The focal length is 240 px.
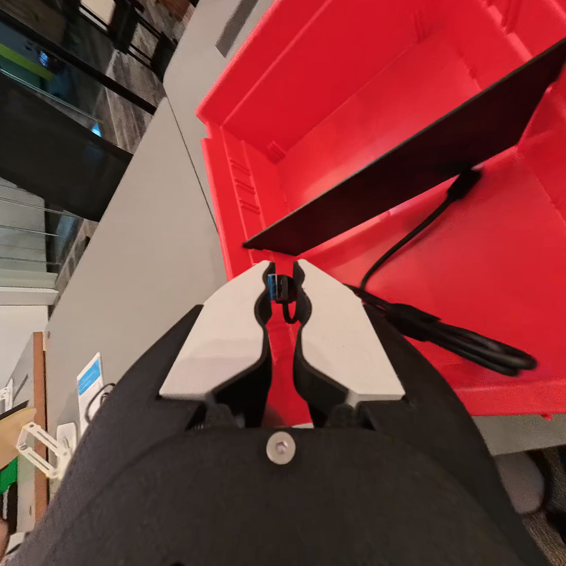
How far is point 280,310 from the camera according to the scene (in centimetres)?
20.8

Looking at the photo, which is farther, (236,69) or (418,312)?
(236,69)

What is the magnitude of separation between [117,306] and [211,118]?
558 mm

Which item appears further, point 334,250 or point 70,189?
point 70,189

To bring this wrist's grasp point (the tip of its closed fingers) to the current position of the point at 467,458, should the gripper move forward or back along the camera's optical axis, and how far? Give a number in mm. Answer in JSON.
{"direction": "back", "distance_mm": 92}

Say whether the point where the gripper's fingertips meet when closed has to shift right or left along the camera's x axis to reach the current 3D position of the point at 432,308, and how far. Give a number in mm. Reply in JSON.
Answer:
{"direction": "right", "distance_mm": 117}

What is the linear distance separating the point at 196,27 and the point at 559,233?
62.8cm

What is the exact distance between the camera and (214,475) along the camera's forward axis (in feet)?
0.148

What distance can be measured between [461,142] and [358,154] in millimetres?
107

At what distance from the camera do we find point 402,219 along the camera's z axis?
20.3 cm

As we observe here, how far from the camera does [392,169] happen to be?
147 mm

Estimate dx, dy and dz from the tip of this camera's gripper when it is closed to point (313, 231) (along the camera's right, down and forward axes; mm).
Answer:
(26, -34, 63)

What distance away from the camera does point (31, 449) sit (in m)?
0.770

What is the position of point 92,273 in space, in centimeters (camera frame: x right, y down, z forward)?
(-59.2, -2.9, 73.8)

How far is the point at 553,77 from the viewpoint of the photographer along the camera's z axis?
107 mm

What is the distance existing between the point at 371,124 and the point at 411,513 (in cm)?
27.3

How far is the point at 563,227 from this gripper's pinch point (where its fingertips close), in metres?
0.175

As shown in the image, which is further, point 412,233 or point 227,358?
point 412,233

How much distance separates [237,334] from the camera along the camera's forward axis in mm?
81

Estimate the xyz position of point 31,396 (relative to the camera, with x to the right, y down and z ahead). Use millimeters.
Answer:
(-1072, 487, 1014)

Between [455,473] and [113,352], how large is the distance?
73.3cm

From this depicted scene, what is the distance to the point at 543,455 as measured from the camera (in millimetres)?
608

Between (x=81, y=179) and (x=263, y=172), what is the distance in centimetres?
92.5

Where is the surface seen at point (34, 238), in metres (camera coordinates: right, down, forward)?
(-4.171, -0.756, 3.993)

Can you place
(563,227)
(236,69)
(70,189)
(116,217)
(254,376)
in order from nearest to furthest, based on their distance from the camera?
1. (254,376)
2. (563,227)
3. (236,69)
4. (116,217)
5. (70,189)

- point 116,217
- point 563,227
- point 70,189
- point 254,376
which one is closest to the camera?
point 254,376

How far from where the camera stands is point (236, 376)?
0.219 feet
